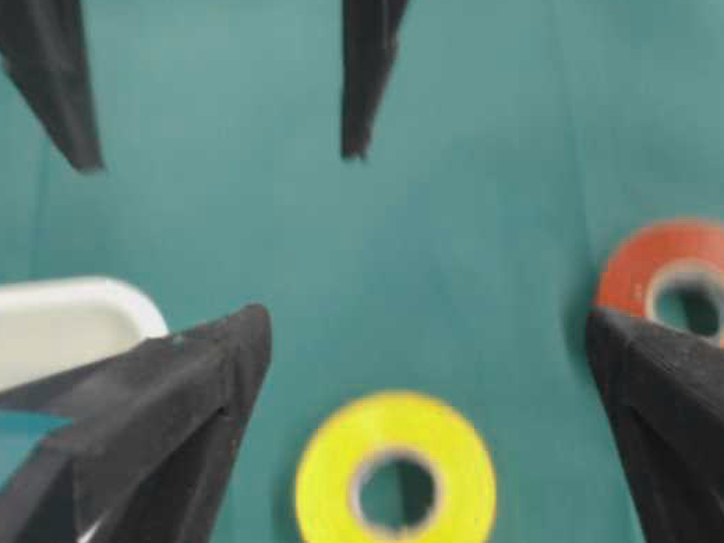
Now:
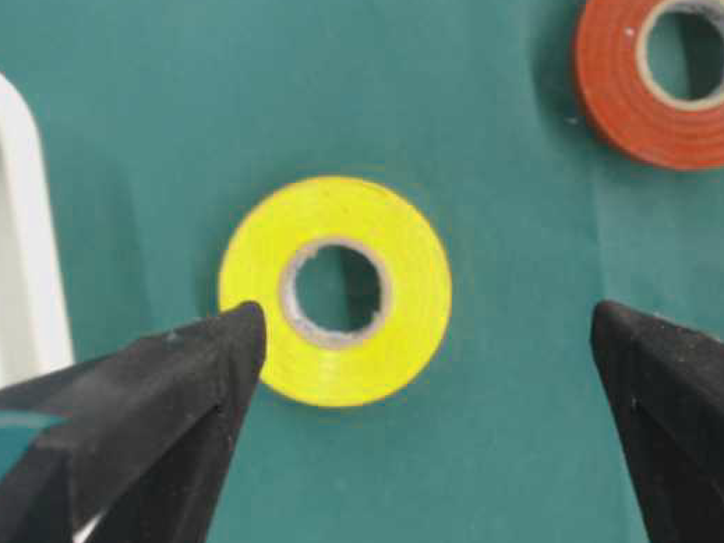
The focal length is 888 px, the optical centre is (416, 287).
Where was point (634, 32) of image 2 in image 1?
[642, 289]
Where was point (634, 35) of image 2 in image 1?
[643, 291]
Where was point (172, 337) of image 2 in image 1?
on the gripper
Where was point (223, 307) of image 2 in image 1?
[297, 499]
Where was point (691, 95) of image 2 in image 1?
hidden
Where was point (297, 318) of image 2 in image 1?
[360, 517]
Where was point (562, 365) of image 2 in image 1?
out of view
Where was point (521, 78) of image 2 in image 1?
[553, 328]
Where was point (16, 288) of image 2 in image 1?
hidden
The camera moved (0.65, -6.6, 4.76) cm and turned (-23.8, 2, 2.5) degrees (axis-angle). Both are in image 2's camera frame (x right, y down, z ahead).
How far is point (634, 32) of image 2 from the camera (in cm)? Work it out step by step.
Same point in image 1: (642, 289)
Lens distortion: small
Corrected for the turn = (642, 289) rotated by (23.8, -2, -2.5) degrees = (620, -111)
Shift in y = -111 - 32 = -143 px
Pixels from centre = -111 - 287 = -398 px
Depth = (focal length * move down - pixels from centre * move ahead) / shift = (888 * (-6.6) - (-398) * 4.76) / (-143) = (-5860.8 - (-1894.48)) / (-143) = -3966.32 / (-143) = 27.7 cm
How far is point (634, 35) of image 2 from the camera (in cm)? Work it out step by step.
Same point in image 1: (643, 291)
Lens distortion: small
Corrected for the turn = (643, 291) rotated by (23.8, -2, -2.5) degrees = (621, -109)
Shift in y = -109 - 35 = -144 px
Pixels from centre = -109 - 287 = -396 px
Depth = (focal length * move down - pixels from centre * move ahead) / shift = (888 * (-6.6) - (-396) * 4.76) / (-144) = (-5860.8 - (-1884.96)) / (-144) = -3975.84 / (-144) = 27.6 cm
